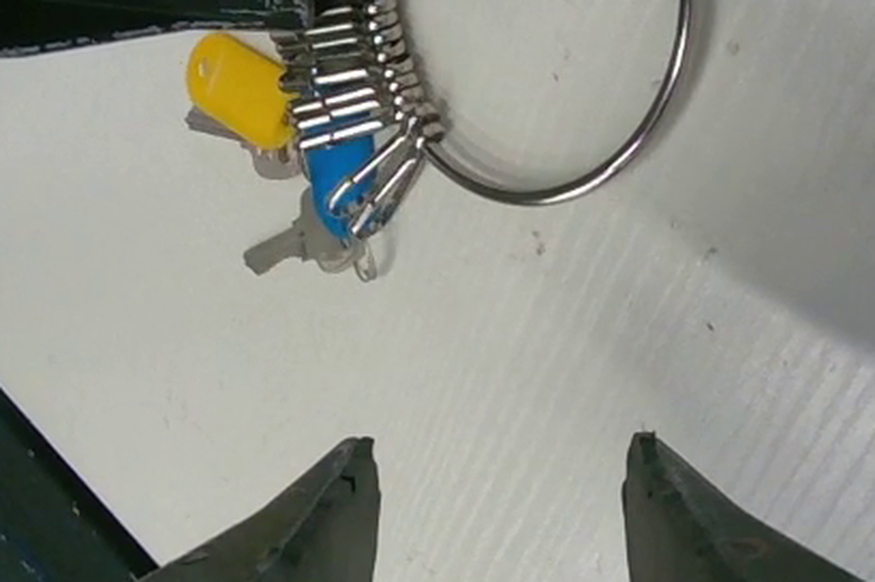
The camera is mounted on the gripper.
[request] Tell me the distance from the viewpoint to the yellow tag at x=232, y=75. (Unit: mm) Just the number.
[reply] 248
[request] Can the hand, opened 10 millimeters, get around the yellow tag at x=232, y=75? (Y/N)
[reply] N
